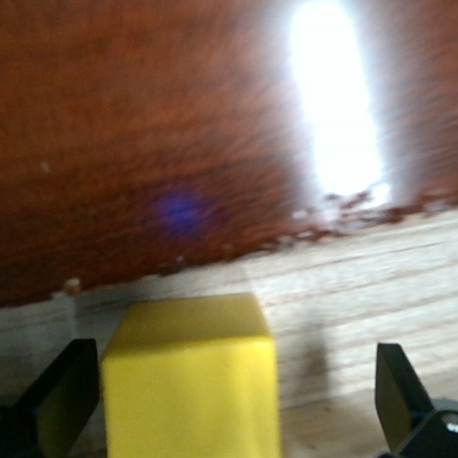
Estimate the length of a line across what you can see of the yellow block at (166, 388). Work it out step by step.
Real size ≈ 4.8 cm
Edge pixels: (105, 391), (276, 383)
Size in the image = sqrt((276 - 105)^2 + (391 - 383)^2) = 171 px
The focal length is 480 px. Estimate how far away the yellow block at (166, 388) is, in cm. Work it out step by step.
Distance = focal length * real size / size in the image = 480 * 4.8 / 171 = 13.5 cm
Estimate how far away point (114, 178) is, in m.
0.094
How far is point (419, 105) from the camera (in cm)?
10.1
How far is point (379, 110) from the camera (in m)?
0.100
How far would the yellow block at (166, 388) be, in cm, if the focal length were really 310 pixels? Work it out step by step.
Distance = focal length * real size / size in the image = 310 * 4.8 / 171 = 8.7 cm
